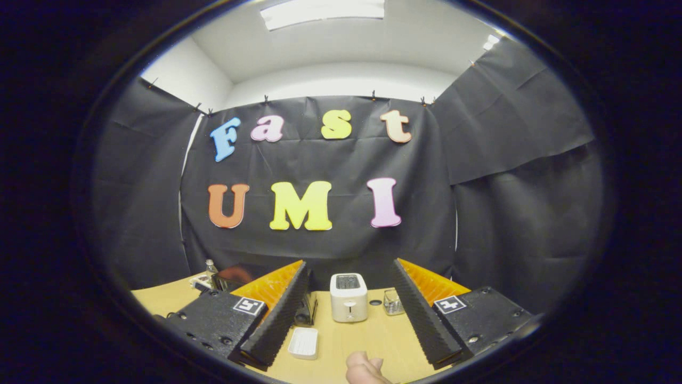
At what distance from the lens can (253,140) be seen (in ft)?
3.235

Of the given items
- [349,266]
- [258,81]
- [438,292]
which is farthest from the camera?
[258,81]

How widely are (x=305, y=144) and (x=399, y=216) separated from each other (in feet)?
2.449

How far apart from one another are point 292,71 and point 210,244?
219.2 centimetres

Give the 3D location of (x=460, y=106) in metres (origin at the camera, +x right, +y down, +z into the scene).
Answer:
(0.694, -0.603, 0.708)

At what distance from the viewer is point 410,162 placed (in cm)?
94.2

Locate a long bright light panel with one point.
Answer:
[323, 9]

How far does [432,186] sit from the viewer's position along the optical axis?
92.2 cm

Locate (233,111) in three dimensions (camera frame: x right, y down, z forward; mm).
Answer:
(-866, -757, 1002)

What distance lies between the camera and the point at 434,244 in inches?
33.70

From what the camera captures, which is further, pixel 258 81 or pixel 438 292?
pixel 258 81

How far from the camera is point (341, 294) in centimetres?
45.6

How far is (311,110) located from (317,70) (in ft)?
3.412

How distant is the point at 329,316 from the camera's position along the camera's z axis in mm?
506

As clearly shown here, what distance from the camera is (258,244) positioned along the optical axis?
34.41 inches

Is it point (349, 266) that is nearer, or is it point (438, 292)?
point (438, 292)

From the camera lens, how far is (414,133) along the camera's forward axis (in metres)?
0.991

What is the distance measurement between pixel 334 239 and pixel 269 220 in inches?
15.28

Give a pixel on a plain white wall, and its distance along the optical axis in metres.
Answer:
(341, 80), 1.337 metres
